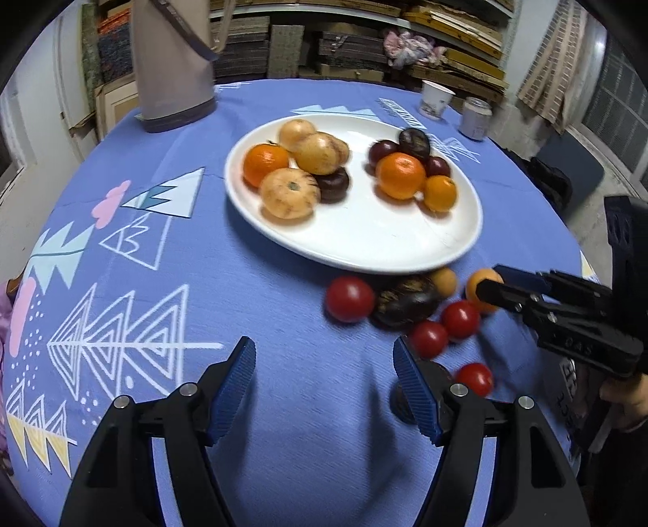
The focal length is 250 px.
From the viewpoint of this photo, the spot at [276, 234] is 15.6 cm away.
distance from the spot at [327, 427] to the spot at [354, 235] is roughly 14.6 cm
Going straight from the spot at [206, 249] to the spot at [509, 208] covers 38.7 cm.
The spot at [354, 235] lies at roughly 20.3 cm from the camera.
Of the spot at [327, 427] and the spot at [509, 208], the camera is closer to the spot at [327, 427].
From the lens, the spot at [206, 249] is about 18.9 cm away.
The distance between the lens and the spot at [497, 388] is 14.5 cm.
